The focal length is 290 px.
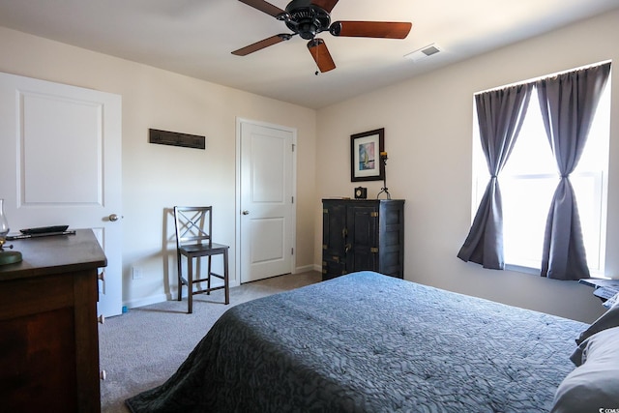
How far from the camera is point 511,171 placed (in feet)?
8.71

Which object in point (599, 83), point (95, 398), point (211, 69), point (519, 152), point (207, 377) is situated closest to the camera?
point (95, 398)

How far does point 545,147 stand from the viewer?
2486 millimetres

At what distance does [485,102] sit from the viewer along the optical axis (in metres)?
2.69

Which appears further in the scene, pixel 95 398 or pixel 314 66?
pixel 314 66

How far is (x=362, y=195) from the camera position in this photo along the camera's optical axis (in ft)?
12.0

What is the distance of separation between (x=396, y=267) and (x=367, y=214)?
28.3 inches

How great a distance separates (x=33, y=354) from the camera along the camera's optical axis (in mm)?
961

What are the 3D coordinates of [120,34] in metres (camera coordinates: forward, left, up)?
(2.43, 1.56, 1.42)

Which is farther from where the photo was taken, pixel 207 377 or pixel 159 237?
pixel 159 237

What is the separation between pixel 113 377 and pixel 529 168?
353cm

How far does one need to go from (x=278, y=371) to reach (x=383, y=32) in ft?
6.40

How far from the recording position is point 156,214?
314 cm

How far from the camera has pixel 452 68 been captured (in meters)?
2.94

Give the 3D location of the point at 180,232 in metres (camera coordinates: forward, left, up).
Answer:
(3.26, 1.43, -0.29)

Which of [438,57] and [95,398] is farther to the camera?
[438,57]

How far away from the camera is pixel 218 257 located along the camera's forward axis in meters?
3.61

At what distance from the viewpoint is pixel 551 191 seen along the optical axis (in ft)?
8.00

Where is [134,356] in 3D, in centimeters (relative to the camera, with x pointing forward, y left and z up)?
(211, 125, -108)

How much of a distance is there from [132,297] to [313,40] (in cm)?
294

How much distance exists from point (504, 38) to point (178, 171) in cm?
335

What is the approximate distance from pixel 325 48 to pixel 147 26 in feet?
4.69

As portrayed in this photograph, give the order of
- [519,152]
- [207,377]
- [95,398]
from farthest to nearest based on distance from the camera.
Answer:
[519,152]
[207,377]
[95,398]
